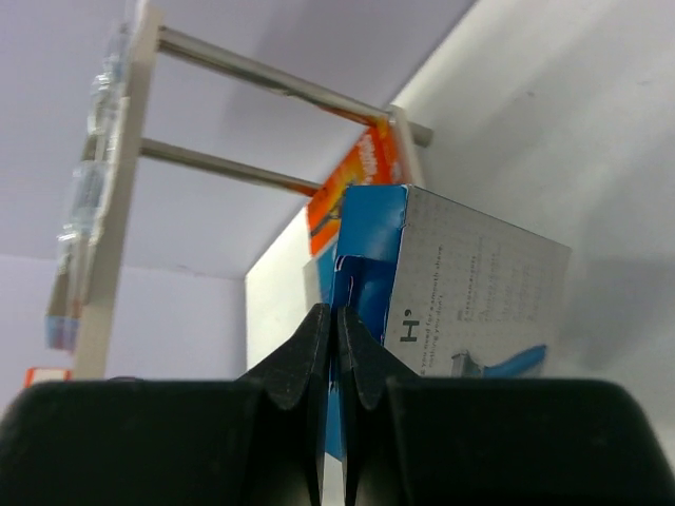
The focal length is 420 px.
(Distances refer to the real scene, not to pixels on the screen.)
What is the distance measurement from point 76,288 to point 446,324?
0.680 feet

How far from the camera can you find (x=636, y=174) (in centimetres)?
30.7

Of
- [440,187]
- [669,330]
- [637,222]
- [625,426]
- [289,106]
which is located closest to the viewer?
[625,426]

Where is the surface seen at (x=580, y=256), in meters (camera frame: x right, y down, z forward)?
(0.199, 0.004, 0.335)

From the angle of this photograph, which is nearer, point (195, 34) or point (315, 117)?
point (195, 34)

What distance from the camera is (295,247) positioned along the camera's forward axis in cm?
86.0

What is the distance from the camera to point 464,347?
0.200 metres

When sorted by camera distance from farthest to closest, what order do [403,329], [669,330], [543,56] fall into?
[543,56] → [669,330] → [403,329]

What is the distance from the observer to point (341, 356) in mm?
94

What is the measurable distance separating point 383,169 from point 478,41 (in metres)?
0.193

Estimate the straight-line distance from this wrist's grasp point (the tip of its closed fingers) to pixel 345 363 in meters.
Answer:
0.062

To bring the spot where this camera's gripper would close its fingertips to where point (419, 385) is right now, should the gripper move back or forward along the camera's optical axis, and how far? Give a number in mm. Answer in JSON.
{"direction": "back", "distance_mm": 116}

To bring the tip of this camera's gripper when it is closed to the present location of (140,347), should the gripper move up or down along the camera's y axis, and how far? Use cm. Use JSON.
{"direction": "down", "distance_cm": 20.1}

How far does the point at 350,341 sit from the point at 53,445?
0.249 ft

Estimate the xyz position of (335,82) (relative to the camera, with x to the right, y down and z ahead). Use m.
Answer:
(0.001, -0.245, 0.600)

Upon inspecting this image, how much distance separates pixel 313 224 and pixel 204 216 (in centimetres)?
38.8

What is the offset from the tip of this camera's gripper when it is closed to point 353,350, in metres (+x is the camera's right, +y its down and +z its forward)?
(0.007, 0.004, -0.054)

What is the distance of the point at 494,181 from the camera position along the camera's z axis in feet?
1.401

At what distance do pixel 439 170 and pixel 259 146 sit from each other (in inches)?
12.98

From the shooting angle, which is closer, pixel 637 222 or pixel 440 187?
pixel 637 222

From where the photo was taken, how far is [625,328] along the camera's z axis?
29.8 cm

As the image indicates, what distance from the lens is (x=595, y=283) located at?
321 mm

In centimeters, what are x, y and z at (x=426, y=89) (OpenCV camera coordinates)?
(12.2, -21.7, 55.3)

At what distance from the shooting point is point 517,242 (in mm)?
225

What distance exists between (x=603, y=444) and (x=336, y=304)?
0.125 metres

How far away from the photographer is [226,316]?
3.548 ft
